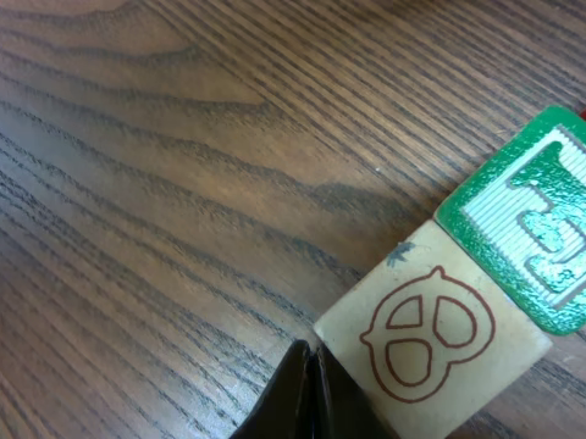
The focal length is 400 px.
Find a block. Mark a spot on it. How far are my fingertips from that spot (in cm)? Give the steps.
Where the fingertips would meet: pixel (310, 363), depth: about 9.5 cm
Block: pixel (430, 337), depth: about 7.0 cm
Ahead = object depth - fingertip depth = 7.0 - 9.5 = -2.5 cm
Right of the fingertips: about 2.1 cm
Down from the fingertips: about -1.4 cm
Total distance = sqrt(ahead^2 + right^2 + down^2) = sqrt((-2.5)^2 + 2.1^2 + (-1.4)^2) = 3.6 cm
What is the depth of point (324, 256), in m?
0.106
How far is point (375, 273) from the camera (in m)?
0.074
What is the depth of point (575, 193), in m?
0.065
